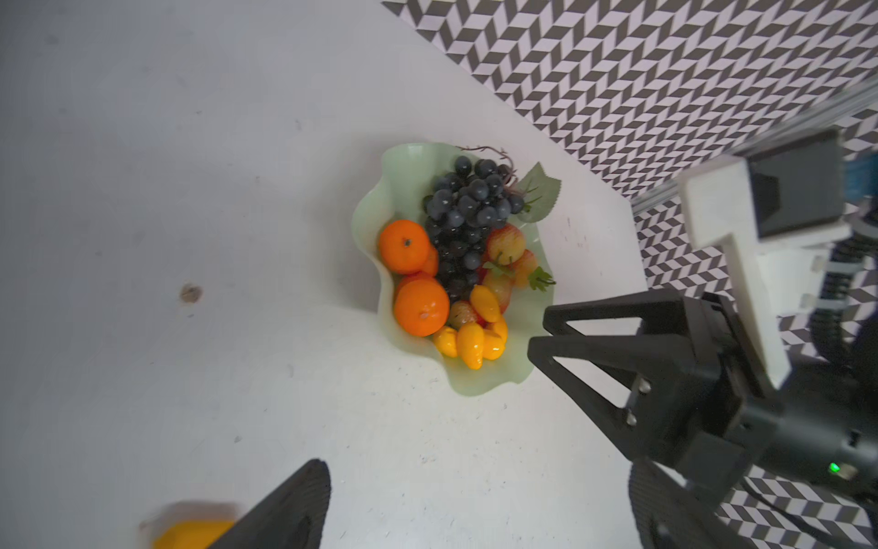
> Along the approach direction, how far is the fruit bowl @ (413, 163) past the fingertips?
0.239 metres
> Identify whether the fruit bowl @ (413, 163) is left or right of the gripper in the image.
Left
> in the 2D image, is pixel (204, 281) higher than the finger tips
Yes
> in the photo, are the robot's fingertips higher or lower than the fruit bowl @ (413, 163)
Lower
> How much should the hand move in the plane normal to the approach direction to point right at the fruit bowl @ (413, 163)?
Left by 0.044 metres / up by 0.059 metres
